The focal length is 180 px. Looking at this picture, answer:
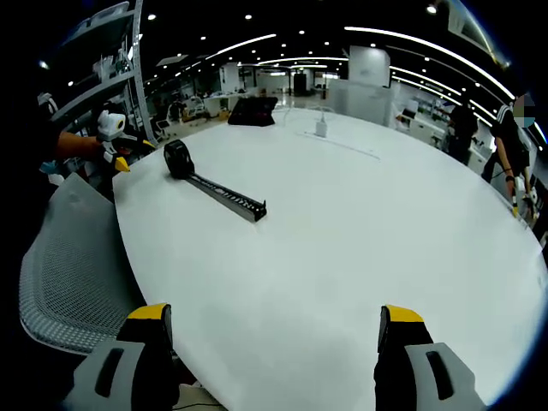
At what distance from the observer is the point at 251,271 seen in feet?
0.665

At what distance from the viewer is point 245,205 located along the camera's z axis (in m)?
0.273

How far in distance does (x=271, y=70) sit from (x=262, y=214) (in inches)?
232.64

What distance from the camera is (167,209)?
298 mm

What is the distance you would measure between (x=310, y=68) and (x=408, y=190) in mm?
5617

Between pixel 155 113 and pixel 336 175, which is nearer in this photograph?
pixel 336 175

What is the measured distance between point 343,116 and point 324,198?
29.38 inches

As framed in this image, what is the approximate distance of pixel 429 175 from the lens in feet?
1.164

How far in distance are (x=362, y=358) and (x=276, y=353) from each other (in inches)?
3.30

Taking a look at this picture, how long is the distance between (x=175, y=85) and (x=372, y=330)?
579.5 centimetres

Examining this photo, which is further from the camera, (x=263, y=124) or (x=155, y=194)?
(x=263, y=124)

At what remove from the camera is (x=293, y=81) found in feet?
14.081

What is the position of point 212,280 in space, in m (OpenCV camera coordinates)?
(-0.074, 0.073, 0.195)

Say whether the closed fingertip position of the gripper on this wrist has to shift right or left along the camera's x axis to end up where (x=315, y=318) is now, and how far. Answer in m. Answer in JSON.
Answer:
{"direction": "right", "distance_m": 0.036}

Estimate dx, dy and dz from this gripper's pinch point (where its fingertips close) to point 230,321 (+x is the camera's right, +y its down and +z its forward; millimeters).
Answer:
(-50, 44, 34)

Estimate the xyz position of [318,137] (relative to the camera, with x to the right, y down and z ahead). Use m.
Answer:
(0.134, -0.250, 0.513)

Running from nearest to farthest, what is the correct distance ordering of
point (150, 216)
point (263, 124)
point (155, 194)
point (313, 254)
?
point (313, 254)
point (150, 216)
point (155, 194)
point (263, 124)

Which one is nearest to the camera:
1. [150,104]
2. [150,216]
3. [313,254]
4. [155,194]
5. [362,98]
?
[313,254]

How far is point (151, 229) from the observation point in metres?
0.262

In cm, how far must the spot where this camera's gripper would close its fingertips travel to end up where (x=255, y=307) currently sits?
6.0

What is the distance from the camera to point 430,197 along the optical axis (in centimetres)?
28.7

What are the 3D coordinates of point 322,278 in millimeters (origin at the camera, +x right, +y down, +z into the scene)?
(52, 68, 191)

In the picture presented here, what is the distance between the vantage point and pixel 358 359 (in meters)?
0.120

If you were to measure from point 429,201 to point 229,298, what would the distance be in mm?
402

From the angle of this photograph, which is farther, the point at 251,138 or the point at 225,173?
the point at 251,138

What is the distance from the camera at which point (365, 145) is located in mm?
477

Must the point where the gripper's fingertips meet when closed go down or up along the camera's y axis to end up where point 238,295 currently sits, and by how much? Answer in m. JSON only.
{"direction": "down", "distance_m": 0.023}
